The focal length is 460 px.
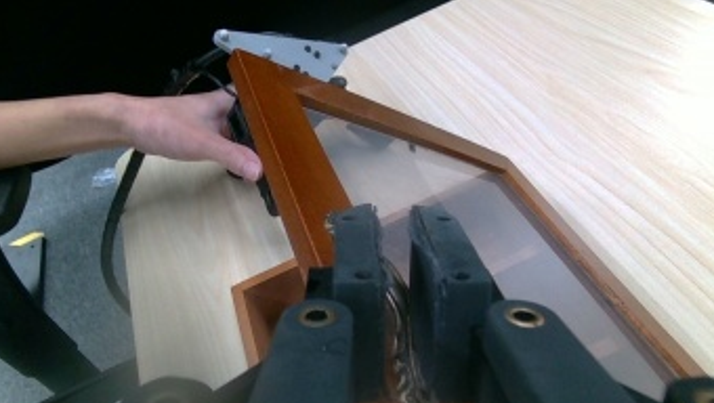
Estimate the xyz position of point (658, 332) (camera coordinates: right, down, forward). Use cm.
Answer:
(16.0, 7.0, 24.0)

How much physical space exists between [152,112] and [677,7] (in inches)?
19.60

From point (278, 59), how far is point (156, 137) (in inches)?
4.72

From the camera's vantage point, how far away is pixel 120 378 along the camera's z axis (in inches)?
19.05

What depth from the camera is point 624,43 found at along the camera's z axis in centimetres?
44.0

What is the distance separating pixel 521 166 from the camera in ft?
1.227

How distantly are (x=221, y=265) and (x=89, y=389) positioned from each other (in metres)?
0.262

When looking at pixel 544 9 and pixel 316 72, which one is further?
pixel 544 9

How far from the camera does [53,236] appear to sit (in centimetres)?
146.2

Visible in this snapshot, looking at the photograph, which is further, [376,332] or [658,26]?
[658,26]

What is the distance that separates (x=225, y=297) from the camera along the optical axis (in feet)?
1.167

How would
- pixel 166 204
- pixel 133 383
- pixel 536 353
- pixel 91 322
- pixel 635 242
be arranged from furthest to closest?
pixel 91 322 → pixel 133 383 → pixel 166 204 → pixel 635 242 → pixel 536 353

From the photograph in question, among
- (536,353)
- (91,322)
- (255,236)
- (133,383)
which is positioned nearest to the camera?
(536,353)

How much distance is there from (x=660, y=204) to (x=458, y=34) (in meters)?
0.278

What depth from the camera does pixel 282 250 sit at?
0.372 m

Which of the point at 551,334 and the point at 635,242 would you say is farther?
the point at 635,242

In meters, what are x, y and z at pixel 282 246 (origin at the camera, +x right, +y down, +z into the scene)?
(-0.061, 0.037, 0.374)

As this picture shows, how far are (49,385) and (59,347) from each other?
0.067 m

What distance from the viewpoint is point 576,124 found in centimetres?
38.9

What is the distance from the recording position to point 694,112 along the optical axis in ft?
1.211

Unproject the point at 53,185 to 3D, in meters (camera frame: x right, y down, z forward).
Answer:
(-1.094, -0.057, 1.625)

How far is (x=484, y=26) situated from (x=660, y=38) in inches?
6.59

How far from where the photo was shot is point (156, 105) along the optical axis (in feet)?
1.160
